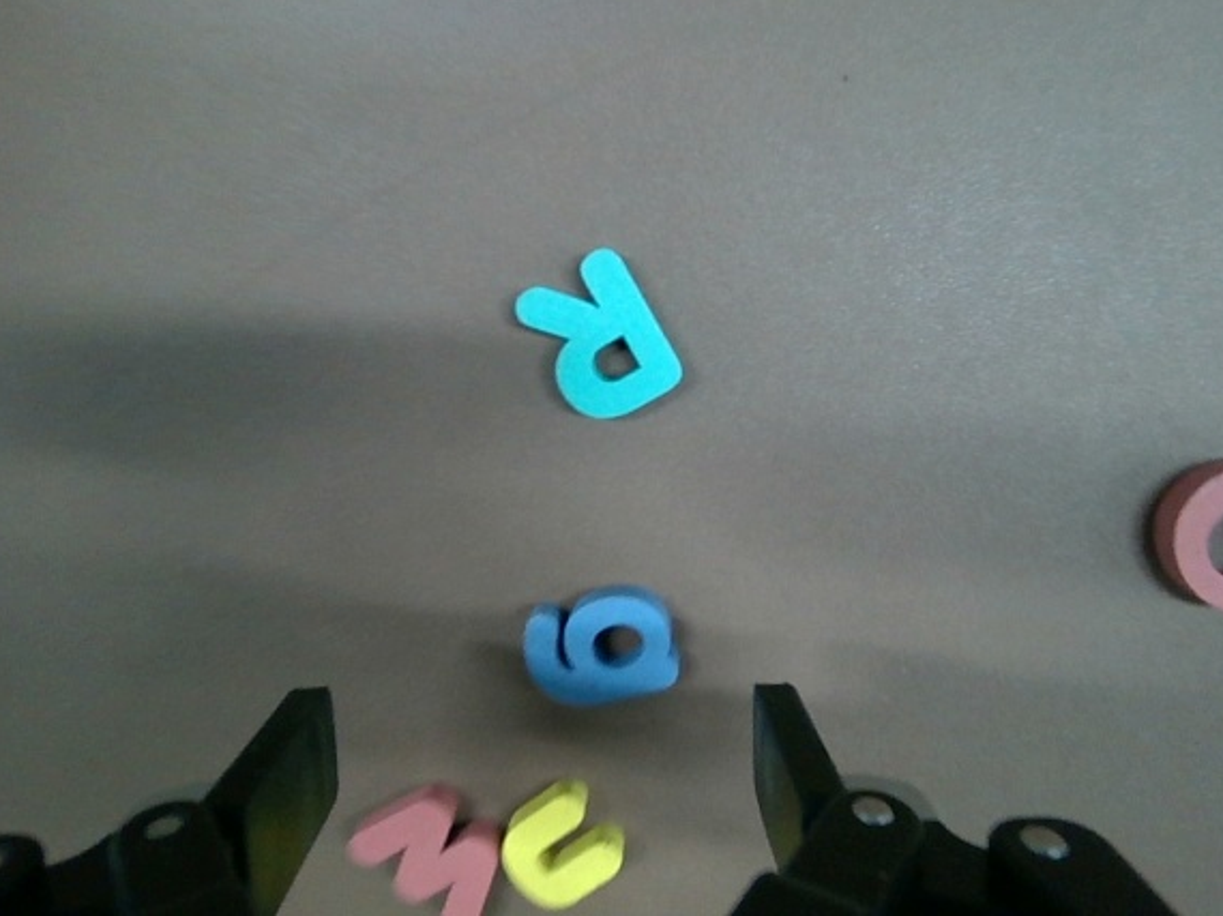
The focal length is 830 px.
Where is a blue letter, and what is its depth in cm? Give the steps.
Pixel: (599, 646)
Edge pixels: (524, 662), (673, 632)
Span in the image = √((673 - 524)² + (662 - 632)²) = 152 px
Actual span ≈ 3.4 cm
Distance from the camera = focal length × actual span / span in the image = 830 × 3.4 / 152 = 18.6 cm
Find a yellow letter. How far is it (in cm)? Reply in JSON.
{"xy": [561, 846], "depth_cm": 19.7}
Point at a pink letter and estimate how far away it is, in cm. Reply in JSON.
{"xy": [430, 852], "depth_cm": 19.3}
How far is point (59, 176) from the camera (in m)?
0.190
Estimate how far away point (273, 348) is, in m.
0.191
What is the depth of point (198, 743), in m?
0.202
